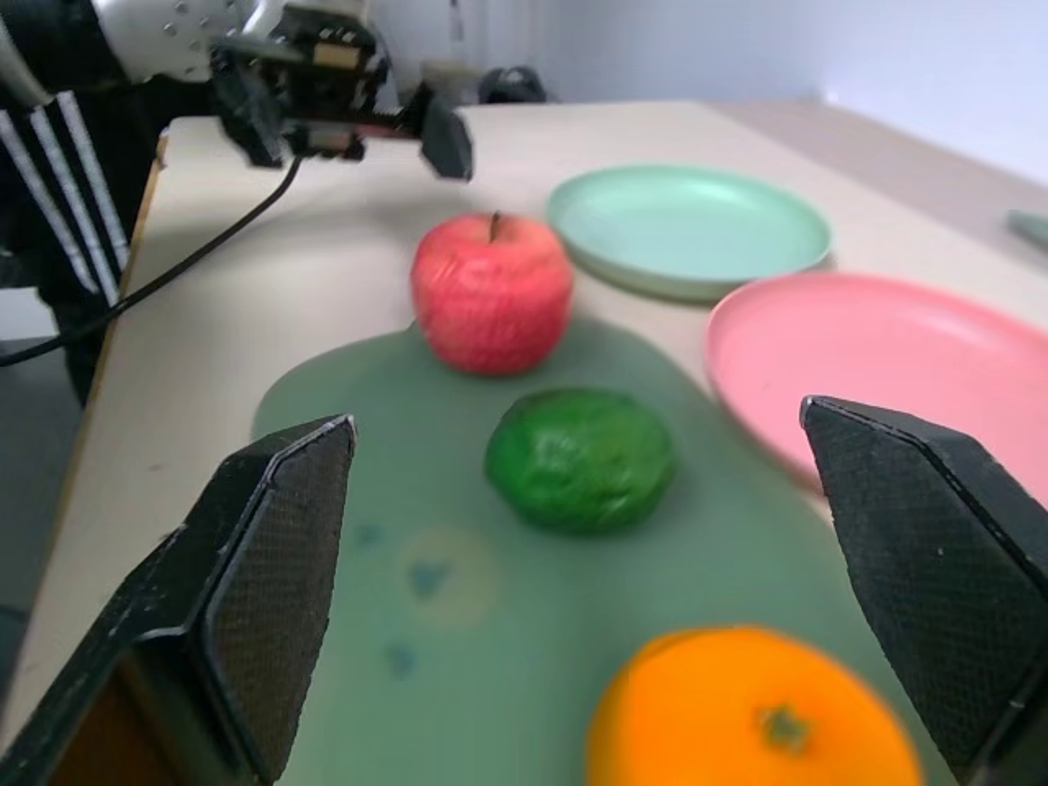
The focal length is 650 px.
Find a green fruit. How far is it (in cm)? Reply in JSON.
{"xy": [580, 459], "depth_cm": 21.9}
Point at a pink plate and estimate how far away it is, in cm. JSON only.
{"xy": [934, 356], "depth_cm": 34.7}
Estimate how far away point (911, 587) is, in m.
0.074
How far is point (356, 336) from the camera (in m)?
0.342
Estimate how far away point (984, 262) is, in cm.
46.2
